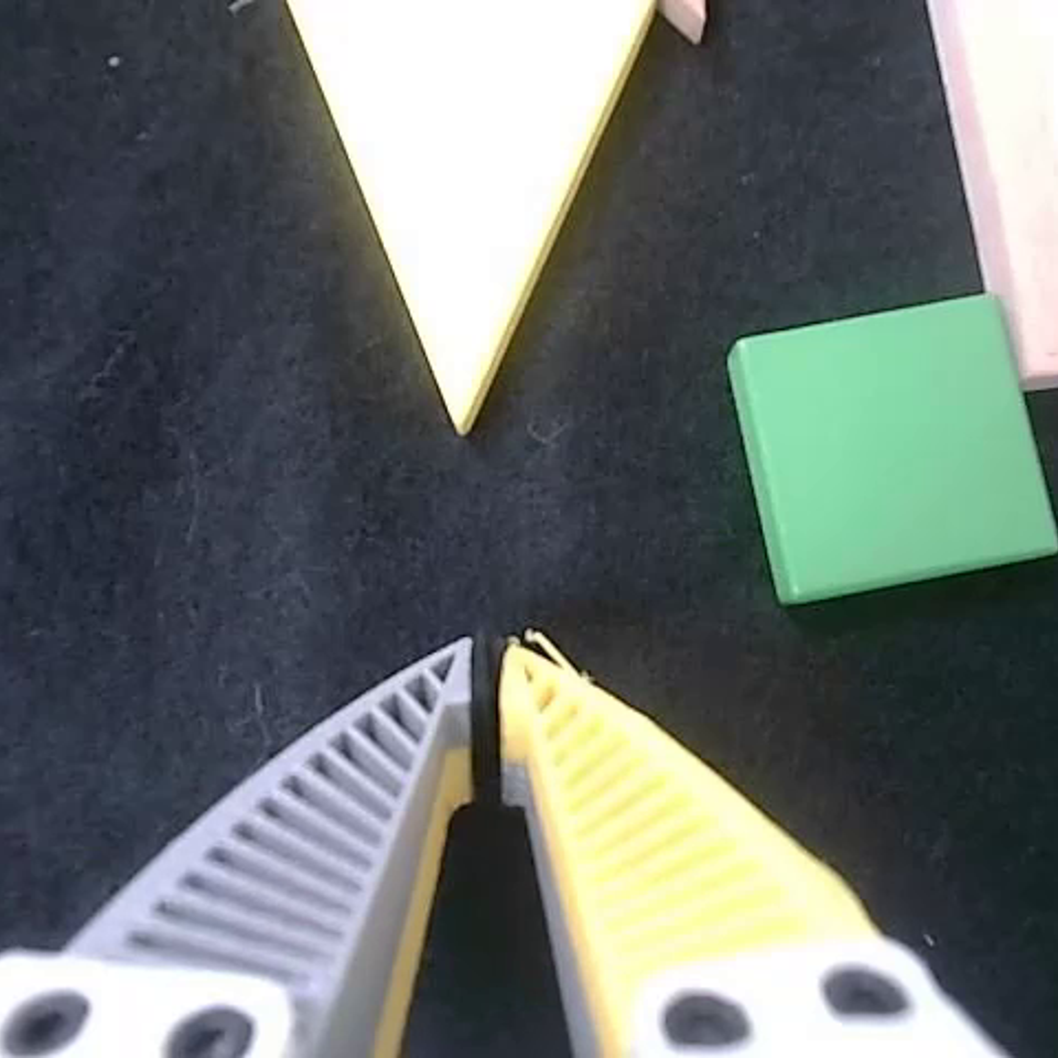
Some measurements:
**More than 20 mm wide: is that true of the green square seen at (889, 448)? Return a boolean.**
True

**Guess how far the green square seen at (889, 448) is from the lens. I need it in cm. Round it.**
Around 13 cm.

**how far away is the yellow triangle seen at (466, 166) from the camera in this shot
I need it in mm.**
Around 137 mm.

